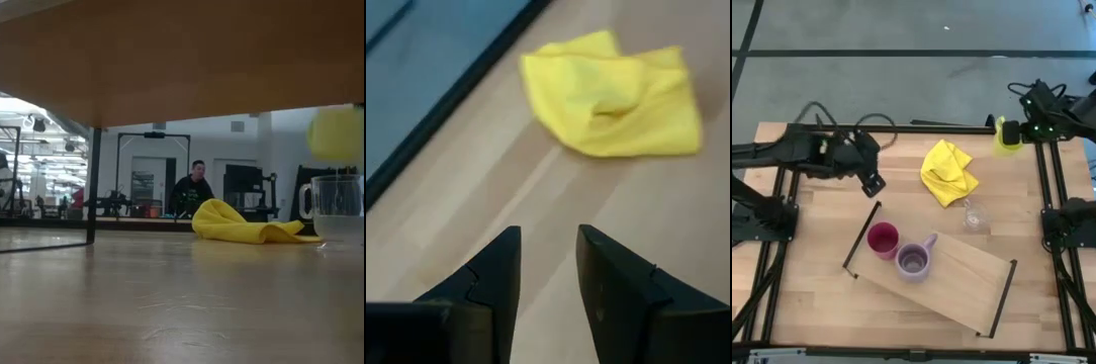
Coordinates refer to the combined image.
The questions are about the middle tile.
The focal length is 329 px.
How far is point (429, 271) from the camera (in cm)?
39.5
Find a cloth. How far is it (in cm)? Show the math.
Pixel: (614, 93)
Edge pixels: (527, 96), (693, 90)
Apparent size = √((693 − 527)² + (96 − 90)²) = 166 px
Real size ≈ 20.9 cm
Depth = focal length × real size / apparent size = 329 × 20.9 / 166 = 41.4 cm
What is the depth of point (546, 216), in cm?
39.4
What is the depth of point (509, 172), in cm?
42.0
